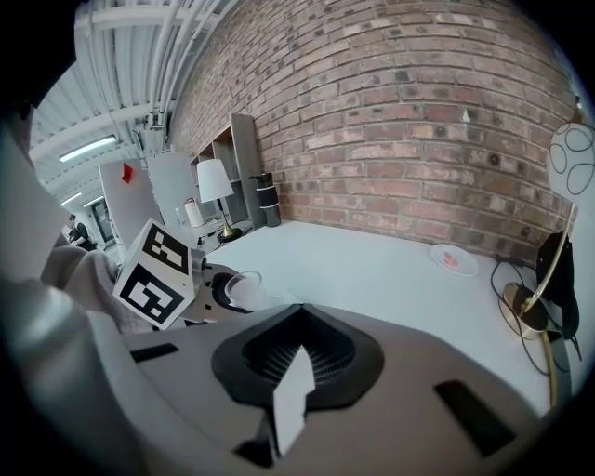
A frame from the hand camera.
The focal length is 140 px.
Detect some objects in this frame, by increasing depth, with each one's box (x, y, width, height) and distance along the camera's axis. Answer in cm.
white lampshade lamp: [196, 159, 46, 84], 52.3 cm
wooden shelf: [191, 113, 75, 117], 55.2 cm
black bottle: [251, 173, 30, 55], 60.2 cm
white paper roll: [184, 199, 20, 29], 93.8 cm

